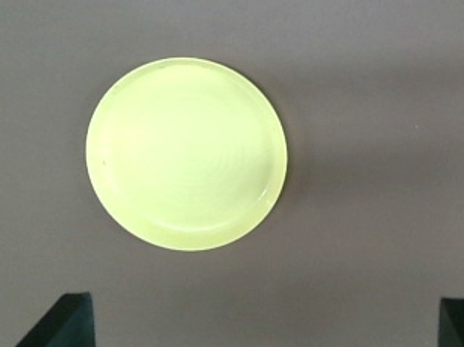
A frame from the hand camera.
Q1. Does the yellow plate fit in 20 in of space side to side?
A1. Yes.

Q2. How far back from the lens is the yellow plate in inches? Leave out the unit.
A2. 21.7

